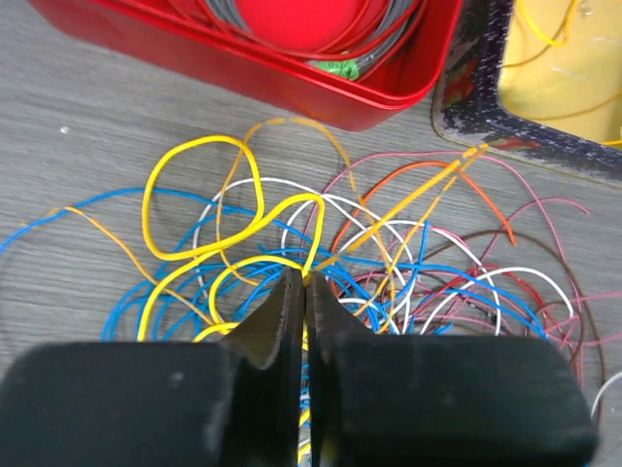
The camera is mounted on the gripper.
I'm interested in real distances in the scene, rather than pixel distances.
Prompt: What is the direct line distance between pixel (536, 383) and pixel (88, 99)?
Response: The real-world distance between pixel (536, 383) and pixel (88, 99) is approximately 213 mm.

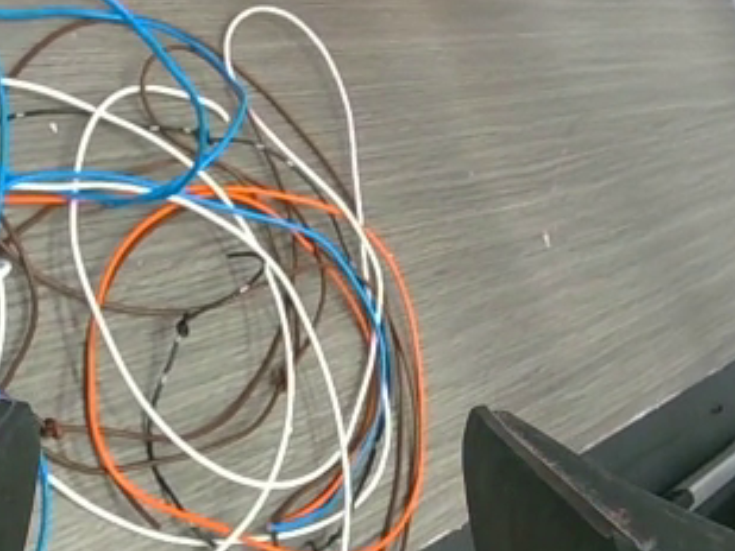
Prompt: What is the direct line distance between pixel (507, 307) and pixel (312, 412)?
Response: The real-world distance between pixel (507, 307) and pixel (312, 412) is approximately 130 mm.

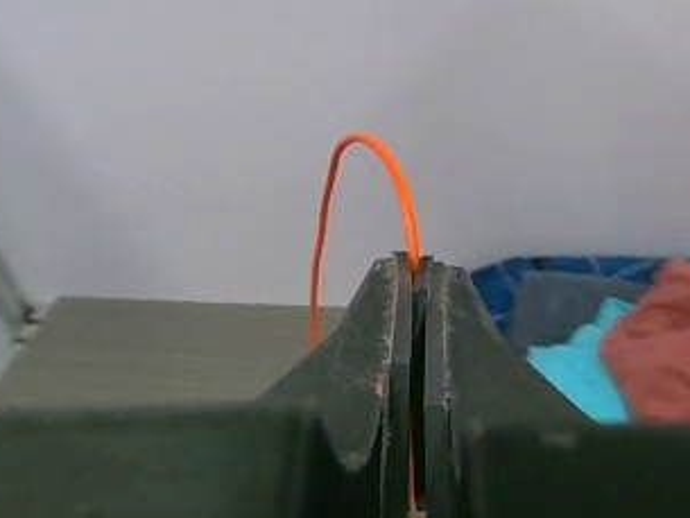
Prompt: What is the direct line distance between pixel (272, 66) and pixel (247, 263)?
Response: The real-world distance between pixel (272, 66) and pixel (247, 263) is approximately 260 mm.

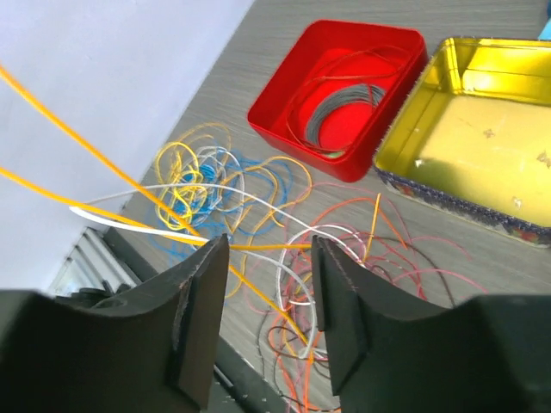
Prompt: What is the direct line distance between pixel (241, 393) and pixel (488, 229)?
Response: The real-world distance between pixel (241, 393) and pixel (488, 229) is approximately 329 mm.

